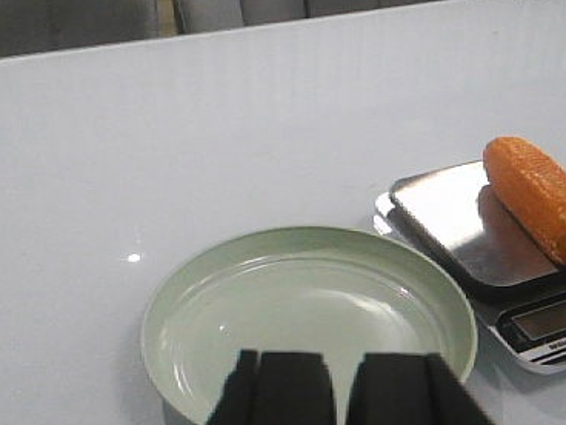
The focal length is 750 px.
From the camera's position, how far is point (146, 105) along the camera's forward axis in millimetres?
766

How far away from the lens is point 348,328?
47.4cm

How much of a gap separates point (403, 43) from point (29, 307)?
1.858 feet

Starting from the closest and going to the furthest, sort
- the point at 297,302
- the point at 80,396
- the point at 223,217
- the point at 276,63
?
the point at 80,396 → the point at 297,302 → the point at 223,217 → the point at 276,63

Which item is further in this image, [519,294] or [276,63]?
[276,63]

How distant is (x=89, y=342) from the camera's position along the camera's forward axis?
47.8 centimetres

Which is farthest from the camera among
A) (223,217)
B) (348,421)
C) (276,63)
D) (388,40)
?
(388,40)

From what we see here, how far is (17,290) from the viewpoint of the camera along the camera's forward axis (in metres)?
0.525

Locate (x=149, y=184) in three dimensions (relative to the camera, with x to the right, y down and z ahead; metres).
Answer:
(-0.110, -0.023, 0.639)

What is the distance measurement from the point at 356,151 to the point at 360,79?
0.532ft

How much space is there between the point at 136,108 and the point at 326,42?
0.874 feet

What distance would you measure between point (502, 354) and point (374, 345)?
8.0 centimetres

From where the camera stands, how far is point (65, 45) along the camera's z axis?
1109 mm

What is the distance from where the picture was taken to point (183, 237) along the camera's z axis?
1.877 feet

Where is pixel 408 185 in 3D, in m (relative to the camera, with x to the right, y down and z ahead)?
(0.093, -0.020, 0.557)

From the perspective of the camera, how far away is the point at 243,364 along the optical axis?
111 millimetres

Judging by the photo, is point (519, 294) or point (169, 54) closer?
point (519, 294)

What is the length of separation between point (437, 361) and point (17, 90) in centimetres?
75.8

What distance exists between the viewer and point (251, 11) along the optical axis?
1.218 m

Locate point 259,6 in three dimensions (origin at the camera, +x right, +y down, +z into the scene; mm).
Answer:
(-37, -329, 1225)

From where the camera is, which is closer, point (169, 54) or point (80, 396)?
point (80, 396)

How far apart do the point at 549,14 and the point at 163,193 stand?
0.633 m

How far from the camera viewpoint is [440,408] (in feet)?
0.316
